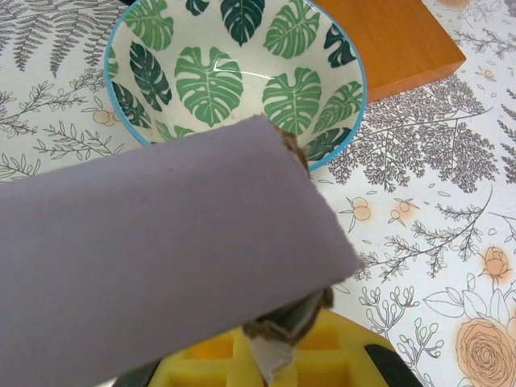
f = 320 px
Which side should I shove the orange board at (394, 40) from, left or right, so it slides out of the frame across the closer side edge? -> Left
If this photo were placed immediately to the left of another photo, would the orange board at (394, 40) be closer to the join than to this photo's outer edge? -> Yes
